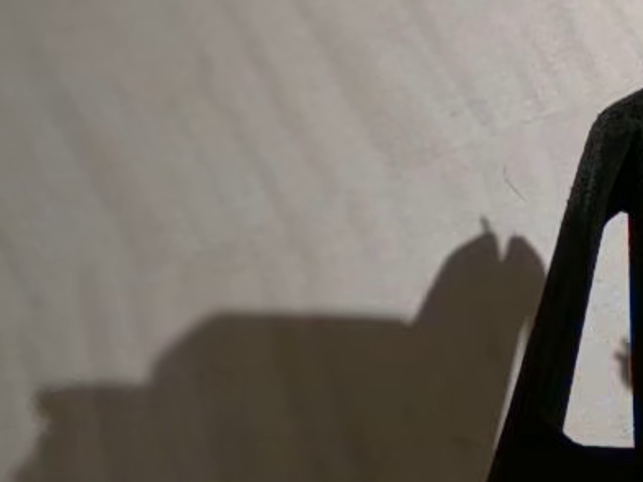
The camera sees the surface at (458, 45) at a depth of 22.2 centimetres.
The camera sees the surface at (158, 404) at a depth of 21.9 centimetres.
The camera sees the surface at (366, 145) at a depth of 22.1 centimetres.
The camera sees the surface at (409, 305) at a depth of 21.8 centimetres.
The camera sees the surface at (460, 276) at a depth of 21.8 centimetres.
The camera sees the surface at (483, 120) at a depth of 22.0 centimetres.
